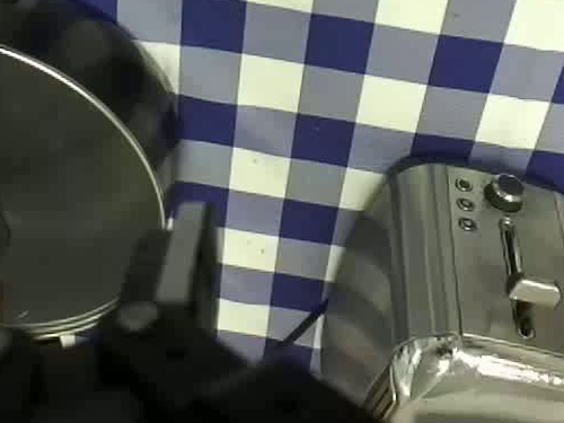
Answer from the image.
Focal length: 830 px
point (270, 50) depth estimate (centimeters)	56.9
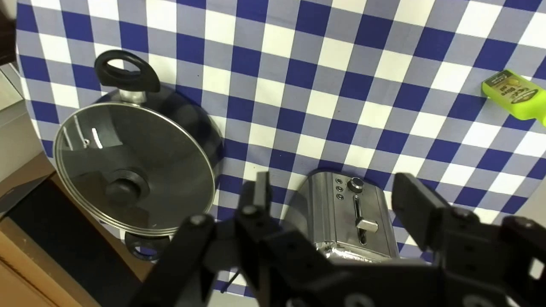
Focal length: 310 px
the round dial at (356, 184) depth estimate (centimeters)	52.8
